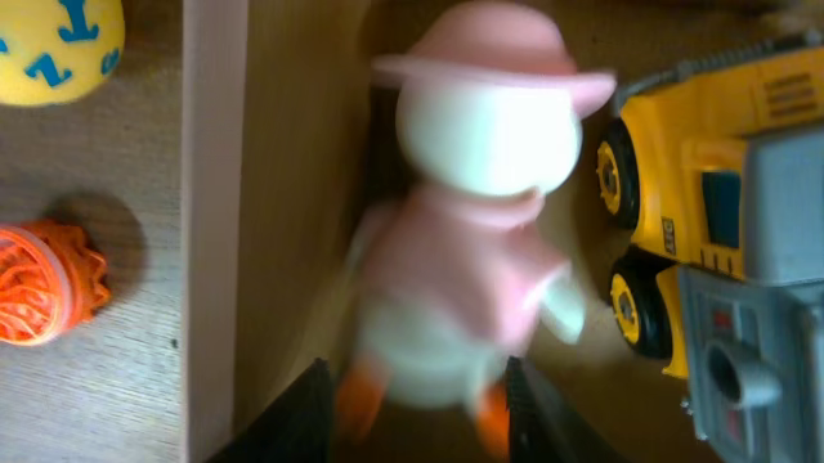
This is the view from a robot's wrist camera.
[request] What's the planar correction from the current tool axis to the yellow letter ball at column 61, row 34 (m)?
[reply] 0.109 meters to the left, then 0.073 meters up.
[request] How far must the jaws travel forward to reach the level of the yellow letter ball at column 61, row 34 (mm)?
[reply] Roughly 71 millimeters.
